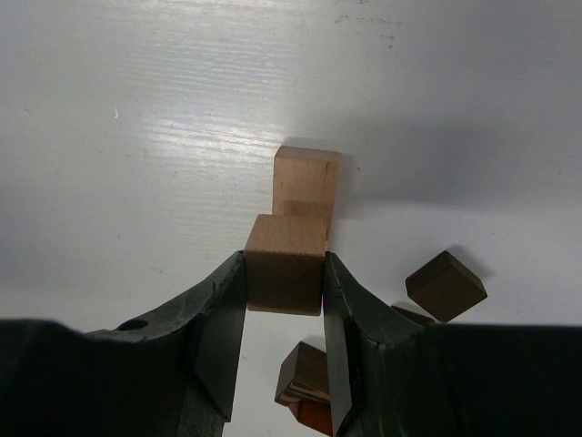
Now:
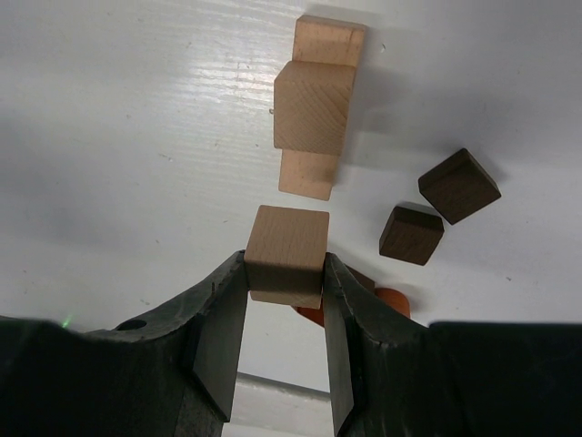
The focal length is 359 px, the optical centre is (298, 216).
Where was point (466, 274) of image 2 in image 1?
hidden
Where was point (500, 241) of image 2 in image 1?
hidden
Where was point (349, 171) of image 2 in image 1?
hidden
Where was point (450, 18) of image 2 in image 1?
[416, 144]
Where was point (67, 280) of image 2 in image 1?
hidden
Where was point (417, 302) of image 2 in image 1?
hidden
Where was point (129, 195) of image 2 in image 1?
[123, 306]
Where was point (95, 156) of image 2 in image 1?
[89, 272]
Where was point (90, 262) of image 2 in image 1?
hidden
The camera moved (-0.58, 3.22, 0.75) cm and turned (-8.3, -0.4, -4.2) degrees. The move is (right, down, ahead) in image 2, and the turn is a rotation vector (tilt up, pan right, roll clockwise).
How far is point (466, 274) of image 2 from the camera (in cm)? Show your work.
In image 1: hidden, so can't triangulate
Depth ≈ 23.7 cm
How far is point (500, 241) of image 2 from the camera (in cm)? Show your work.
In image 1: hidden, so can't triangulate
Depth ≈ 21.7 cm
